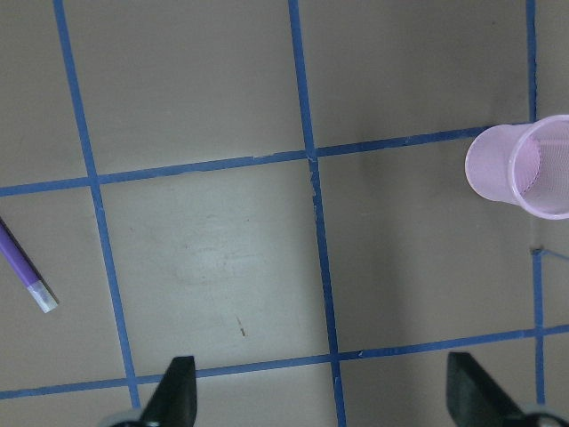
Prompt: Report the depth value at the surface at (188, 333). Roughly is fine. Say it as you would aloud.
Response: Forty-nine centimetres

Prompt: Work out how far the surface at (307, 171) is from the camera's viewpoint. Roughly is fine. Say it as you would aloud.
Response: Forty-six centimetres

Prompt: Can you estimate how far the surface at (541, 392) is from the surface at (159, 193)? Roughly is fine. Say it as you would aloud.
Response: Fifty-two centimetres

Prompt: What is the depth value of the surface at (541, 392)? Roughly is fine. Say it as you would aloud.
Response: Fifty-one centimetres

